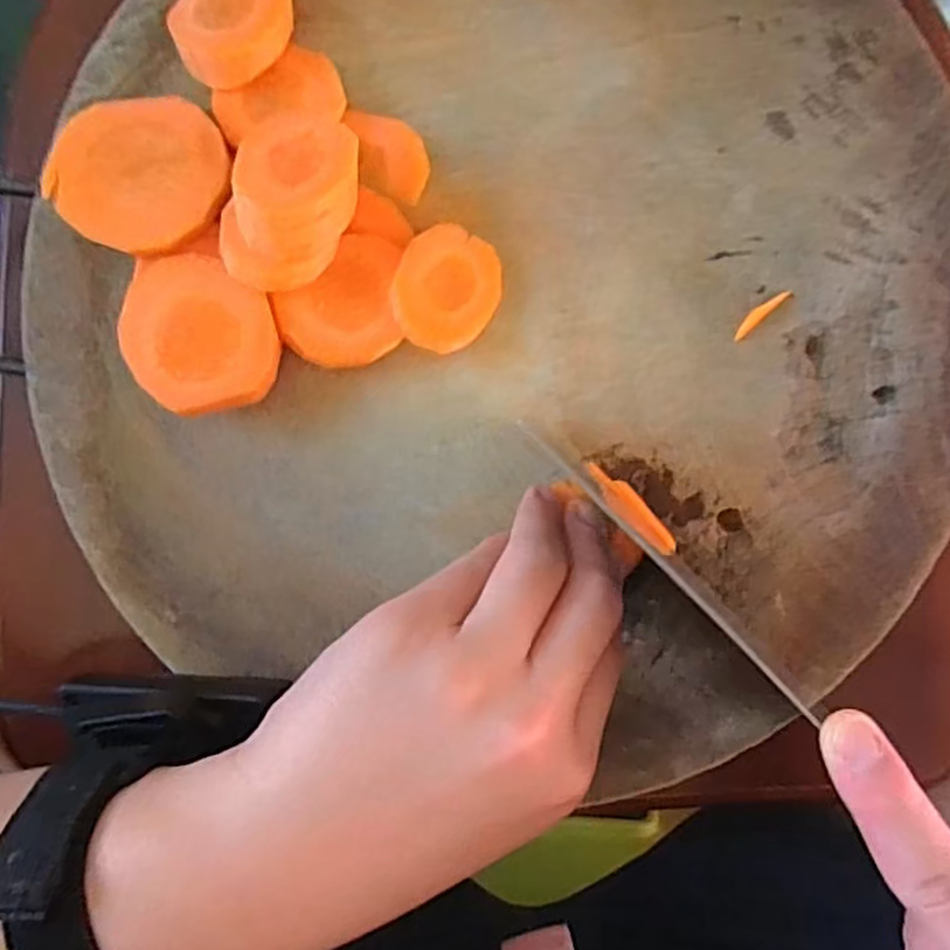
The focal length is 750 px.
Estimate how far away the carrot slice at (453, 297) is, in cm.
26.1
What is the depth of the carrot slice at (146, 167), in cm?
24.8
